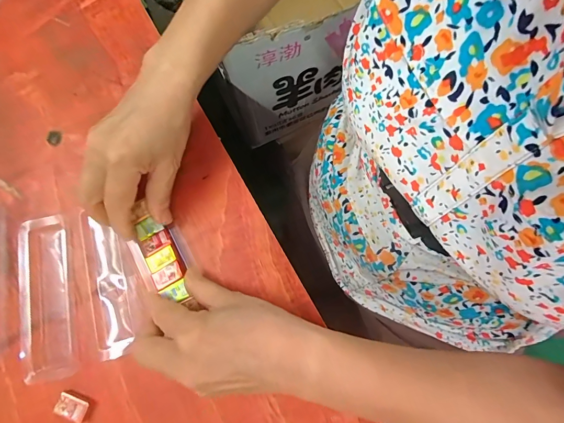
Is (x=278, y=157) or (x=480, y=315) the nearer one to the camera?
(x=480, y=315)

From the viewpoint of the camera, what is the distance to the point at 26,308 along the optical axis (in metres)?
0.290

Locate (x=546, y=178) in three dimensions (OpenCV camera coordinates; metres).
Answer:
(0.129, -0.016, 0.161)

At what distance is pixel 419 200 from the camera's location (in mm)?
228

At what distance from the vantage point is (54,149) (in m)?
0.326

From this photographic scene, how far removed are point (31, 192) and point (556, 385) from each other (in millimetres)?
442

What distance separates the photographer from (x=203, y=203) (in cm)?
31.4

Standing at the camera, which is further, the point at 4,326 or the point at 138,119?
the point at 4,326

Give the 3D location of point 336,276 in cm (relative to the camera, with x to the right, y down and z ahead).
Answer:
(6.2, 7.4, 37.8)

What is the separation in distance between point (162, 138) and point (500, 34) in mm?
220

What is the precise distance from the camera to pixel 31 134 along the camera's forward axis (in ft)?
1.087

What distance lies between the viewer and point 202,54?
0.859 feet

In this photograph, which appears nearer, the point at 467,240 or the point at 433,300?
the point at 467,240

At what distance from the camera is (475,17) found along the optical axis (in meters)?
0.163

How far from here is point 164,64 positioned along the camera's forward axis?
0.256 meters

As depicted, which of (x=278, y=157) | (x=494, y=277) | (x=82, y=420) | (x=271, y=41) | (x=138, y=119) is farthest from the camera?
(x=278, y=157)

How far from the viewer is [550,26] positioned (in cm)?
14.2

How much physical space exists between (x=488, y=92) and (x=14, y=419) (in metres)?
0.413

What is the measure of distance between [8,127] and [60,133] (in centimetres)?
5.6

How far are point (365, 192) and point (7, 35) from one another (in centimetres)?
41.8

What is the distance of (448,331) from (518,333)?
0.062 metres

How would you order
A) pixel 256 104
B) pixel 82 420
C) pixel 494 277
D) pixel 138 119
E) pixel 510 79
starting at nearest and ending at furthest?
pixel 510 79, pixel 494 277, pixel 138 119, pixel 82 420, pixel 256 104

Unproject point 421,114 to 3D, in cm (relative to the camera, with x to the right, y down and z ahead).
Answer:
(8.7, -6.0, 20.6)
